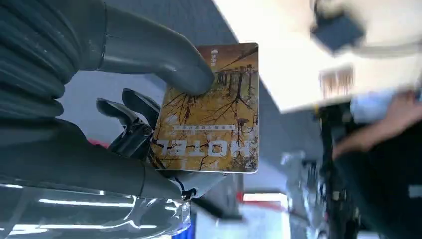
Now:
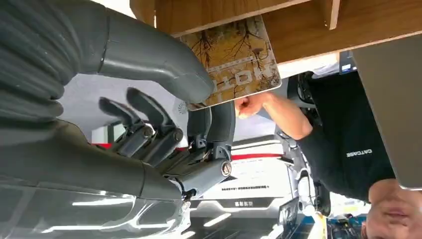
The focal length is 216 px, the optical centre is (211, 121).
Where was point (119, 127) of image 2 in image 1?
hidden
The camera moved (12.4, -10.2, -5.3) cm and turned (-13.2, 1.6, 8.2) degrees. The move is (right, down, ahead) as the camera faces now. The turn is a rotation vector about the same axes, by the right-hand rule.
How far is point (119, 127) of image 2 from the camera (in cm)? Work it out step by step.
Match in image 1: hidden, so can't triangulate
Depth ≈ 330.5 cm
